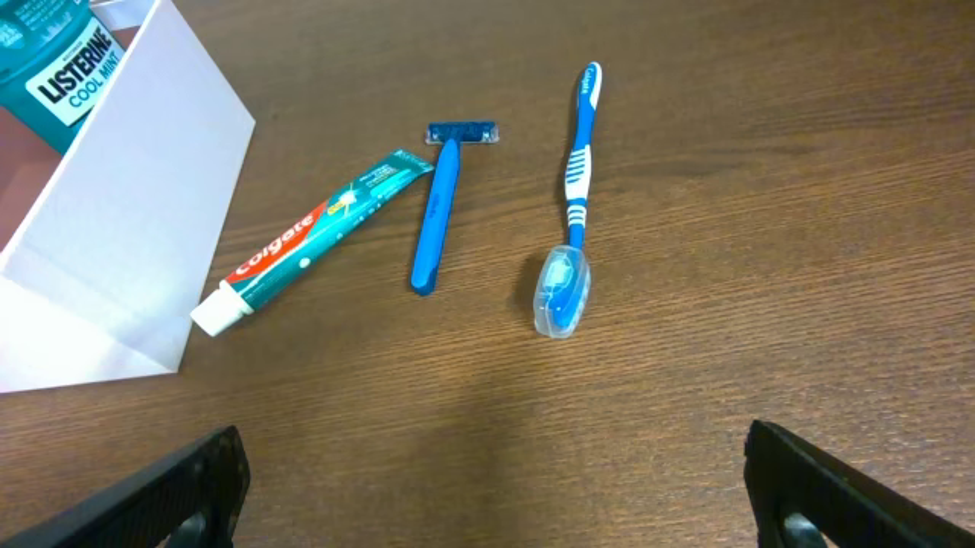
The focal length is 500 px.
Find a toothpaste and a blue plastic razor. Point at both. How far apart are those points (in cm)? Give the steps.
Toothpaste: at (268, 271), depth ~ 24.5 cm
Blue plastic razor: at (448, 134), depth ~ 29.4 cm
Difference in the image plane ~ 11.8 cm
Depth difference = 29.4 - 24.5 = 4.9 cm
Total distance = sqrt(difference in the image plane**2 + depth difference**2) = sqrt(11.8**2 + 4.9**2) = 12.8 cm
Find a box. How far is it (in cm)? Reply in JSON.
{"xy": [110, 223], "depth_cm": 21.5}
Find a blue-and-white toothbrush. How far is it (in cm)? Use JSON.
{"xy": [559, 291], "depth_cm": 20.7}
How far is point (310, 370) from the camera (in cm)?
23.0
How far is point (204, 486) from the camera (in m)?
0.082
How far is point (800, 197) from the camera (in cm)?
23.4
